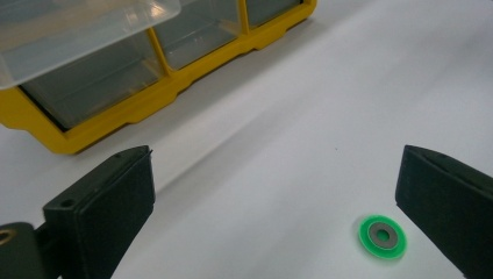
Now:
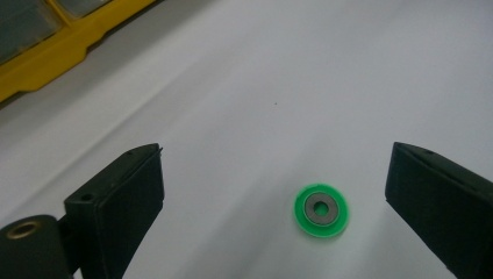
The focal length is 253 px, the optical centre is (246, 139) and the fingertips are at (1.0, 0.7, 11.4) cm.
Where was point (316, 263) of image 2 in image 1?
out of view
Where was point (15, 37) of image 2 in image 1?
[127, 82]
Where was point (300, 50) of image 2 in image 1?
[355, 105]
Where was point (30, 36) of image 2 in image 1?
[139, 82]
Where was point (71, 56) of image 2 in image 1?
[166, 98]
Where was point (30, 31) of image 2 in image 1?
[139, 79]
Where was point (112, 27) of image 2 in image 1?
[197, 77]
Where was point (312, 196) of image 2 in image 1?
[375, 225]
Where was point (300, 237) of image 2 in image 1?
[365, 258]
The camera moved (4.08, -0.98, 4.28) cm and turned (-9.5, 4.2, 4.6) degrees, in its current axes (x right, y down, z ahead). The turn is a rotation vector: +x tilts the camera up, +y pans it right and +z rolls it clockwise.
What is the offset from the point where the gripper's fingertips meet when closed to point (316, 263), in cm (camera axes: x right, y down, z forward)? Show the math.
In image 1: out of view, so can't triangulate
Depth by eye ≈ 12.8 cm
Right of the camera = (x - centre x) × depth / focal length = (316 - 246) × 12.8 / 253 = 3.5 cm
Down from the camera = (y - centre y) × depth / focal length = (263 - 139) × 12.8 / 253 = 6.3 cm
From the fingertips = (right, down, depth) - fingertips = (3.5, 6.3, 12.8) - (1.0, 0.7, 11.4) = (2.5, 5.6, 1.4) cm
Between the fingers? no
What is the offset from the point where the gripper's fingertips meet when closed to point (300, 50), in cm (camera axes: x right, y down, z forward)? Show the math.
In image 1: (355, 105)
Lens distortion: small
Corrected for the turn = (355, 105) rotated by (9.5, -4.2, -4.6) degrees = (333, 54)
Parallax in x = 333 - 300 = 33 px
Pixels from centre = 333 - 246 = 87 px
Depth = (focal length × move right - pixels from centre × move ahead) / parallax = (253 × 4.08 - 87 × 4.28) / 33 = (1032.24 - 372.36) / 33 = 659.88 / 33 = 20.0 cm
Right of the camera = (x - centre x) × depth / focal length = (300 - 246) × 20.0 / 253 = 4.3 cm
Down from the camera = (y - centre y) × depth / focal length = (50 - 139) × 20.0 / 253 = -7.0 cm
From the fingertips = (right, down, depth) - fingertips = (4.3, -7.0, 20.0) - (1.0, 0.7, 11.4) = (3.3, -7.7, 8.6) cm
Between the fingers? no
